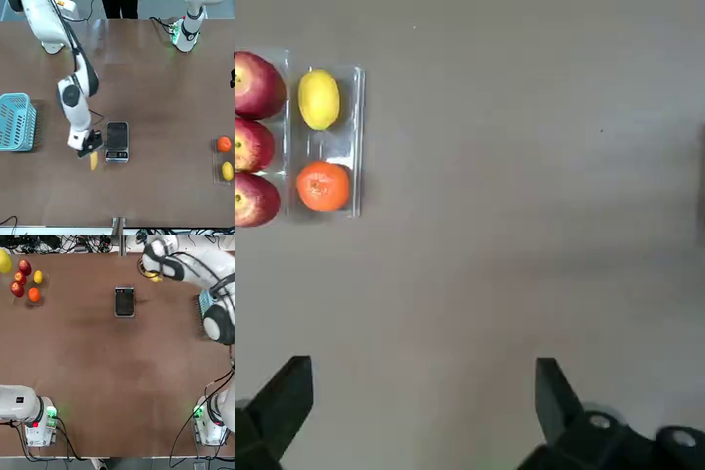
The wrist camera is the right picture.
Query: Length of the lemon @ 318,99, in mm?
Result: 83 millimeters
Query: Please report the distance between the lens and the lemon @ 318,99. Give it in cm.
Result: 53.1 centimeters
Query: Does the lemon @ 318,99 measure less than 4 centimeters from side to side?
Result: No
